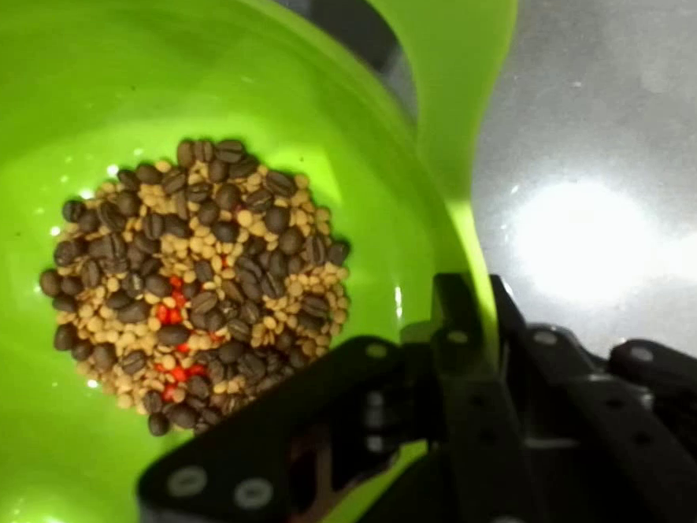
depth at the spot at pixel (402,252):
209 millimeters
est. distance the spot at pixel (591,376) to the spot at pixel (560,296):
159 millimeters
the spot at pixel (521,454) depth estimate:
84 millimeters
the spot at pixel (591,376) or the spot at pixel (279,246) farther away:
the spot at pixel (279,246)
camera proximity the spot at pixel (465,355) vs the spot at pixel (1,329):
the spot at pixel (465,355)
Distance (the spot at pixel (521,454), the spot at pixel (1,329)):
215 millimeters
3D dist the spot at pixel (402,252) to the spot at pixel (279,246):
51 millimeters
